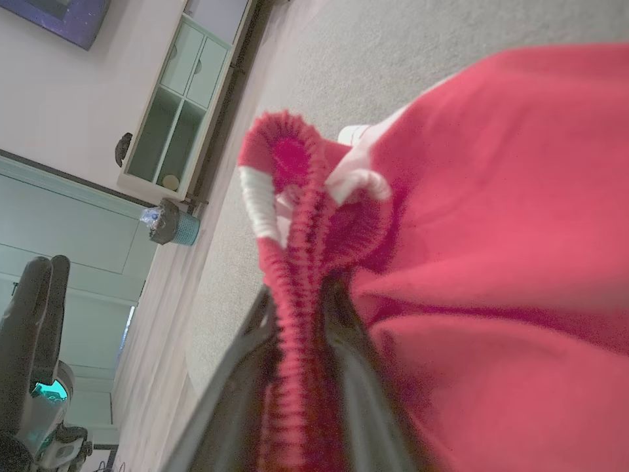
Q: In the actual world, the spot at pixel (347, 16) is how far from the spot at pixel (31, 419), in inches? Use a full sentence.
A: The straight-line distance between the spot at pixel (347, 16) and the spot at pixel (31, 419) is 14.2 inches.
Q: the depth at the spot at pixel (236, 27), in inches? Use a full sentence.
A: Seen from the camera, the spot at pixel (236, 27) lies at a depth of 79.8 inches.
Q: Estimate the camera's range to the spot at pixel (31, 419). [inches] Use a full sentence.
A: The spot at pixel (31, 419) is at a depth of 5.4 inches.
